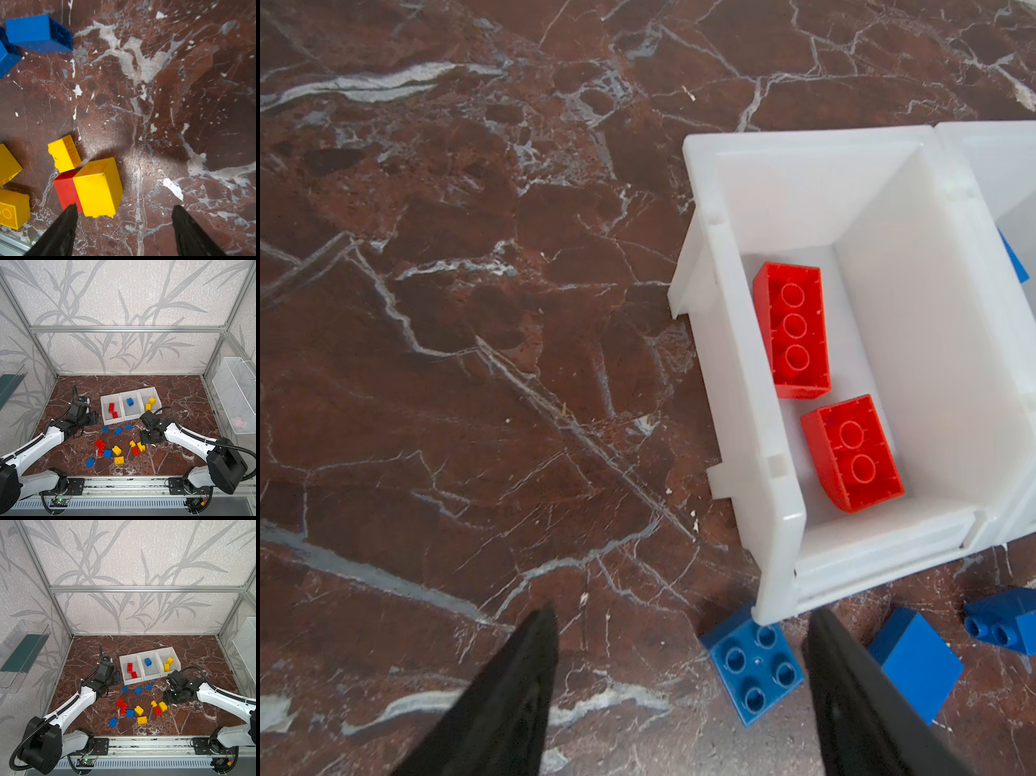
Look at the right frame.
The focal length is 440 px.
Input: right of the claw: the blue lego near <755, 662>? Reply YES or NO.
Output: YES
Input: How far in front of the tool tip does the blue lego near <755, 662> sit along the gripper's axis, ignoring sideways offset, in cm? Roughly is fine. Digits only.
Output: 5
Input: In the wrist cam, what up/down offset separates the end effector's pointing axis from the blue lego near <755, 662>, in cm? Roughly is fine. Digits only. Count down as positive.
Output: +9
